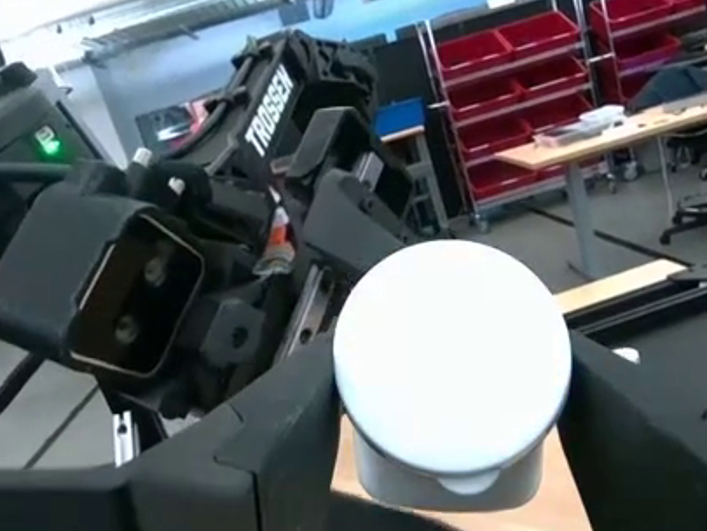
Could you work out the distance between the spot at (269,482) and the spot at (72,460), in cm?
About 317.8 cm, straight-line.

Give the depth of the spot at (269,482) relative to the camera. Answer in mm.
Depth: 65 mm.

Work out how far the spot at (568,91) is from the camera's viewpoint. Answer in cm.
It's 403.2 cm away.

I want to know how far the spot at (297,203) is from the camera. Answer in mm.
Close to 206 mm.

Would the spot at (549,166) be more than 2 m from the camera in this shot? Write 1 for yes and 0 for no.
1

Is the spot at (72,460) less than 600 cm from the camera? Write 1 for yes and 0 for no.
1

